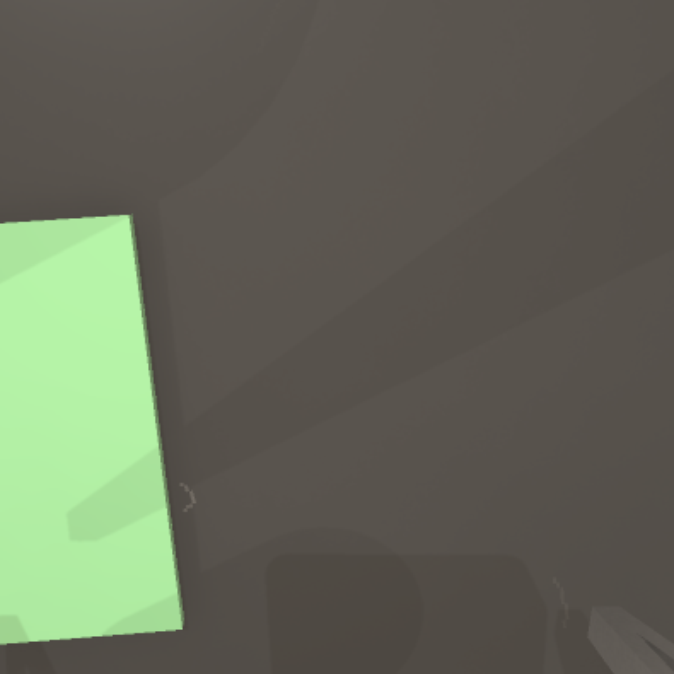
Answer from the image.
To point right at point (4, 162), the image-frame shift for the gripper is up.
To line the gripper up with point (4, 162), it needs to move 0.041 m to the left.
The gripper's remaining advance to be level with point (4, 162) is 0.017 m.
